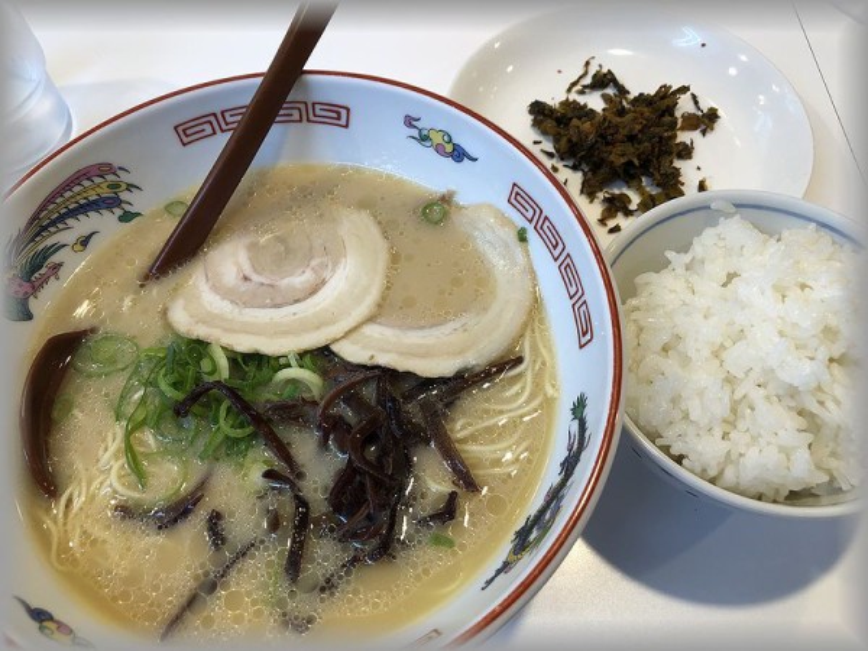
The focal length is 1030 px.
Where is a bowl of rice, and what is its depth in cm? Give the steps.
Position in the image: (747, 349)
Edges: (712, 193), (779, 514)
Apparent size = √((779 - 712)² + (514 - 193)²) = 328 px
Real size ≈ 10.6 cm
Depth = focal length × real size / apparent size = 1030 × 10.6 / 328 = 33.3 cm
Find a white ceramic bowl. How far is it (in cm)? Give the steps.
Position in the image: (679, 239)
Edges: (711, 193), (734, 508)
Apparent size = √((734 - 711)² + (508 - 193)²) = 316 px
Real size ≈ 11.0 cm
Depth = focal length × real size / apparent size = 1030 × 11.0 / 316 = 35.9 cm
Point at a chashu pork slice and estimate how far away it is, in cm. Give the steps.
Position in the image: (285, 284)
Edges: (169, 321), (386, 252)
Apparent size = √((386 - 169)² + (321 - 252)²) = 228 px
Real size ≈ 7.7 cm
Depth = focal length × real size / apparent size = 1030 × 7.7 / 228 = 34.8 cm
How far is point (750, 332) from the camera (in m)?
0.34
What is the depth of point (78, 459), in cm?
32.4
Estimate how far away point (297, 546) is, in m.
0.31
